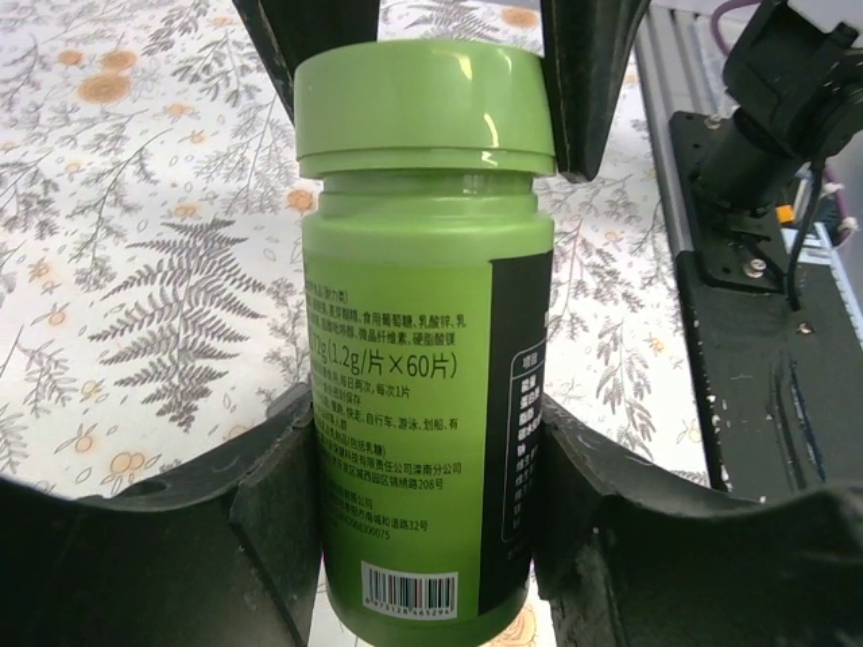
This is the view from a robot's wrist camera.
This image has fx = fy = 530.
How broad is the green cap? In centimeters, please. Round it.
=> 2 centimeters
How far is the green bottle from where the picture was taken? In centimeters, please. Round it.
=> 8 centimeters
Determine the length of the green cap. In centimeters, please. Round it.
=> 4 centimeters
